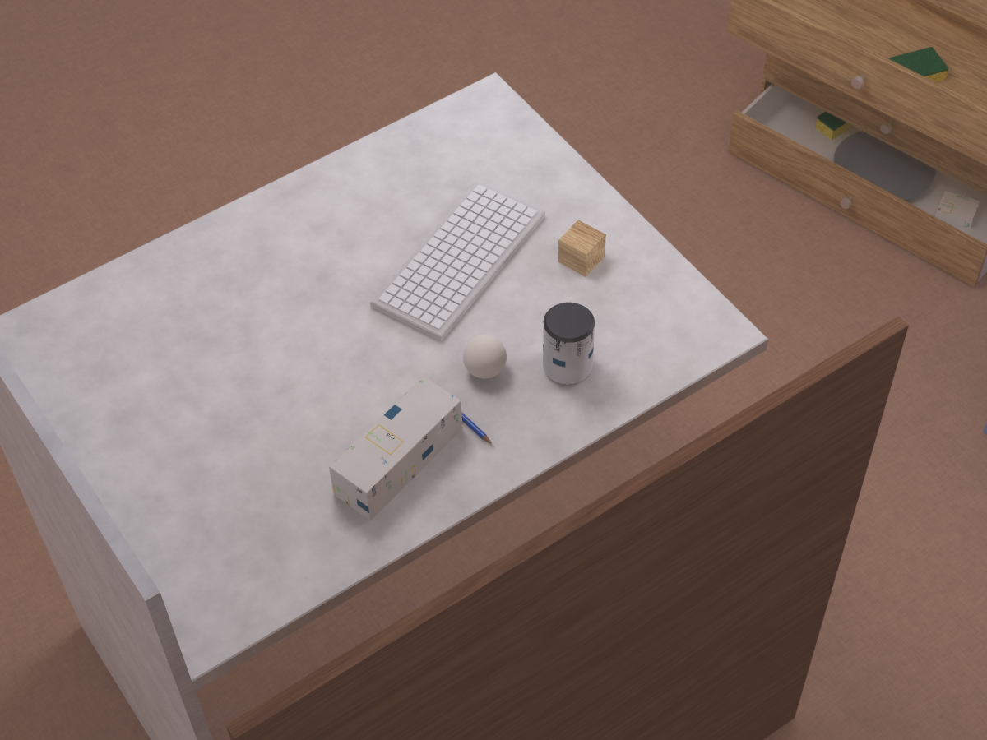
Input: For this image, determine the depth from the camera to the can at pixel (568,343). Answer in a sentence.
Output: The can at pixel (568,343) has a depth from the camera of 237 centimeters.
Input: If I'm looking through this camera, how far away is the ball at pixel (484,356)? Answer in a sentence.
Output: The photo places the ball at pixel (484,356) at a depth of 241 centimeters.
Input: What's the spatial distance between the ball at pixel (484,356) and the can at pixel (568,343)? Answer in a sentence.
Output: A string stretched from the ball at pixel (484,356) to the can at pixel (568,343) would measure 13 centimeters.
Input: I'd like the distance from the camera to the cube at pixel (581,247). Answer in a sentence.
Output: The distance between the lens and the cube at pixel (581,247) is 254 centimeters.
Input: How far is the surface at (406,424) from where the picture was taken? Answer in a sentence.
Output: The z-distance from the camera to the surface at (406,424) is 232 centimeters.
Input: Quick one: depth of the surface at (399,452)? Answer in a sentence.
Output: From the viewpoint of this photo, the surface at (399,452) is 230 centimeters away.
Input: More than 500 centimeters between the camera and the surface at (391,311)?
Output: No
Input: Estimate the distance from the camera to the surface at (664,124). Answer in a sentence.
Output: In camera coordinates, the surface at (664,124) has a depth of 408 centimeters.
